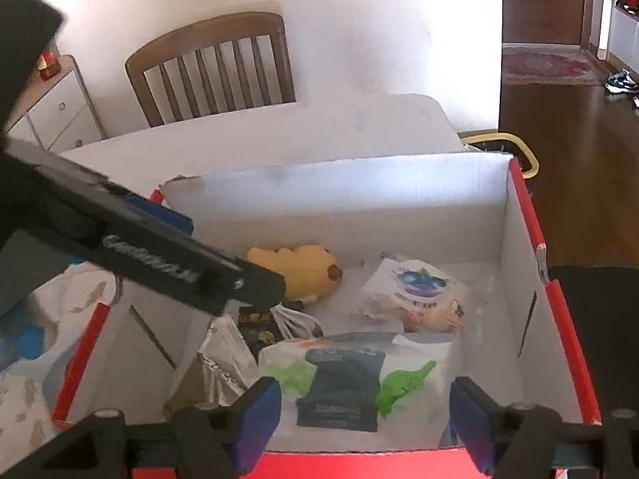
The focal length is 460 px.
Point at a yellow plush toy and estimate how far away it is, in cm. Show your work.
Pixel: (310, 272)
Edges: (294, 249), (296, 300)
Span in the image = √((296 - 294)² + (300 - 249)²) = 51 px
Physical span ≈ 3.9 cm
Depth = focal length × physical span / span in the image = 460 × 3.9 / 51 = 35.2 cm
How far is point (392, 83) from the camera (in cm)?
125.5
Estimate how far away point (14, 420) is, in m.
0.315
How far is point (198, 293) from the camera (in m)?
0.157
